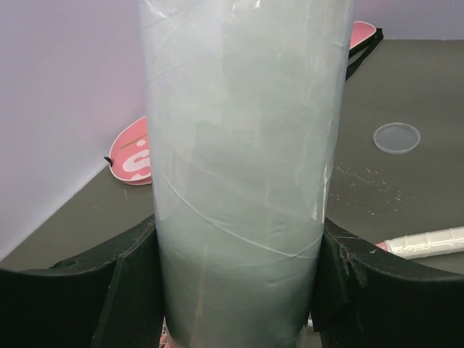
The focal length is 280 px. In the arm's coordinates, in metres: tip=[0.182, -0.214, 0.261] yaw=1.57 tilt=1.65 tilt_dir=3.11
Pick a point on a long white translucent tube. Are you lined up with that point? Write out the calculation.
Long white translucent tube: at (428, 244)
Where the gripper would land, going straight down: (310, 339)
Gap right in the image ≈ 0.150 m
Gap up in the image ≈ 0.079 m
Image right, in the arm's axes = (cos(yaw), sin(yaw)) = (cos(1.57), sin(1.57)) = (0.001, 1.000)
Image up, in the arm's axes = (-sin(yaw), cos(yaw)) = (-1.000, 0.001)
Move = gap right × image right + gap up × image up = 0.150 × (0.001, 1.000) + 0.079 × (-1.000, 0.001) = (-0.079, 0.150) m
Target = tip + move = (0.182, -0.214) + (-0.079, 0.150) = (0.103, -0.064) m
Distance to move = √((-0.079)² + 0.150²) = 0.170 m
Lined up (within 0.02 m)? 0.170 ≥ 0.02, so no
